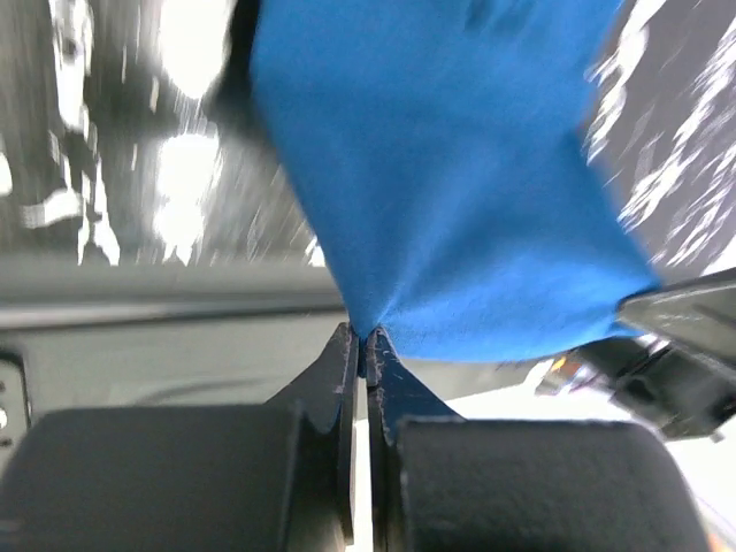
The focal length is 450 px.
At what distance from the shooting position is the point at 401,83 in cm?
22.6

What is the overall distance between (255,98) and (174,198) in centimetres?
6.3

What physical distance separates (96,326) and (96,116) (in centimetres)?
10.9

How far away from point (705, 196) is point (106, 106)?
1.864 ft

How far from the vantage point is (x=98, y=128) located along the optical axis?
0.621 ft

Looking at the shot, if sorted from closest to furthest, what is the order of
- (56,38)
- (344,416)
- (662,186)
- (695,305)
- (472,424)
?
(472,424) < (344,416) < (56,38) < (695,305) < (662,186)

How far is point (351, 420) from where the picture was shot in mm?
75

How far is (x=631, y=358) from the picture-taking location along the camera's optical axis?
0.448 m

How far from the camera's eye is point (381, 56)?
0.217 m

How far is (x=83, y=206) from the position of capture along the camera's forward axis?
202 millimetres

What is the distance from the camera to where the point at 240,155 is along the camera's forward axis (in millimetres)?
225

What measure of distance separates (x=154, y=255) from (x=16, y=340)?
0.078 meters

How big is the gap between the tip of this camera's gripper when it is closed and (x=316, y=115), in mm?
110

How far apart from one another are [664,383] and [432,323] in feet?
1.183

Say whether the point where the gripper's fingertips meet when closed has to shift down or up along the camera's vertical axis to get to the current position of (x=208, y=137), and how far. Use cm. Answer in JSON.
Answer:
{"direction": "up", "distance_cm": 8.7}

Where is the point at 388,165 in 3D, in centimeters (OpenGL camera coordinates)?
(0.8, 5.1, -19.9)

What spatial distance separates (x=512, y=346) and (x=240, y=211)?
0.155 m

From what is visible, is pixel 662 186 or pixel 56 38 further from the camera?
pixel 662 186

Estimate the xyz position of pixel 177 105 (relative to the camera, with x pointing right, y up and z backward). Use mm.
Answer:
(-86, 78, -199)

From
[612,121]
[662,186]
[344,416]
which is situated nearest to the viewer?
[344,416]

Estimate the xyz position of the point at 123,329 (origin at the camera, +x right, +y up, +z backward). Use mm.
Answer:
(-135, -27, -243)

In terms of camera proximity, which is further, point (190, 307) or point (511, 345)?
point (190, 307)

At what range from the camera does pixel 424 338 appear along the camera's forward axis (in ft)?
0.550

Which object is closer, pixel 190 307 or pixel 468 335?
pixel 468 335

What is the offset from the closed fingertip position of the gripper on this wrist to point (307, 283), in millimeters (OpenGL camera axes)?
(-38, 17, -140)

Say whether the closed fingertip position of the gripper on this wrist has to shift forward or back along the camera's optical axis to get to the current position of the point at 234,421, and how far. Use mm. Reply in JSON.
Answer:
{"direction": "back", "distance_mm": 115}

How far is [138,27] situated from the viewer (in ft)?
0.583
